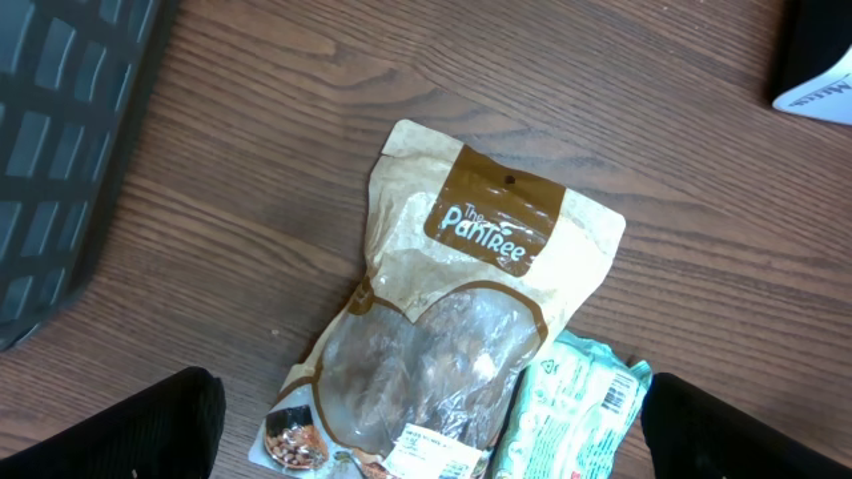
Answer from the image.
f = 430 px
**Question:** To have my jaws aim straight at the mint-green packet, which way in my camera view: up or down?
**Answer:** Down

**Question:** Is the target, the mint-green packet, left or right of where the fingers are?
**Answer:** Right

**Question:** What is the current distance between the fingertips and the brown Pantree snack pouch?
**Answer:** 6.5 inches

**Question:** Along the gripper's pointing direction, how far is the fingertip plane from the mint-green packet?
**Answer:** 5.1 inches

